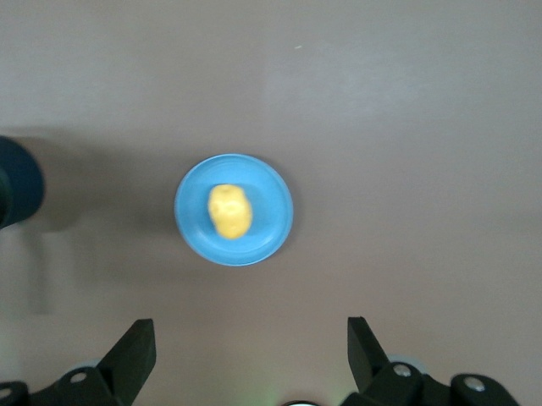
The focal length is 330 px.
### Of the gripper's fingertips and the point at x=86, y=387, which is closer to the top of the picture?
The gripper's fingertips

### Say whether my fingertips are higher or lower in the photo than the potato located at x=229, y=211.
Lower

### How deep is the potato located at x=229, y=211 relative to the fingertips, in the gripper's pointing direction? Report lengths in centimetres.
35.8 centimetres

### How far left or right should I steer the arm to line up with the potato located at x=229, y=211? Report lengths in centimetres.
Left 5.4 centimetres

